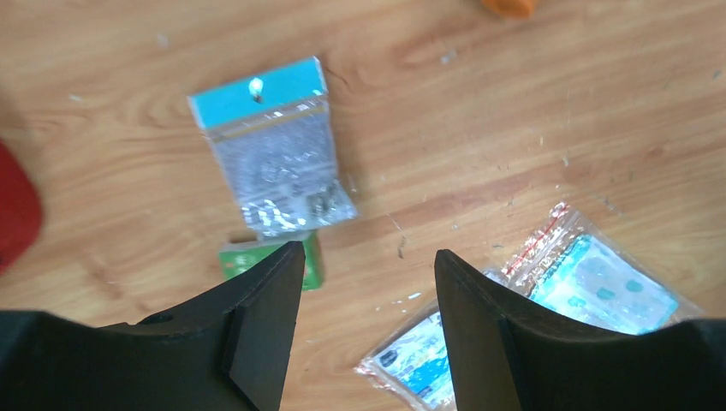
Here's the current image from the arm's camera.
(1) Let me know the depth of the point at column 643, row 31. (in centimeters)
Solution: I'd say 21.0 cm.
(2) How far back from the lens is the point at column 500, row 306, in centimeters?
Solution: Looks like 8.7 cm.
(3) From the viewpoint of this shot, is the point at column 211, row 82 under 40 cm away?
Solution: Yes
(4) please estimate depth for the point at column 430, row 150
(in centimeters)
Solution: About 22.6 cm from the camera.
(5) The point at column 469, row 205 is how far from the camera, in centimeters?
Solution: I'd estimate 23.5 cm.
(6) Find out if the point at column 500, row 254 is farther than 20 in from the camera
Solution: No
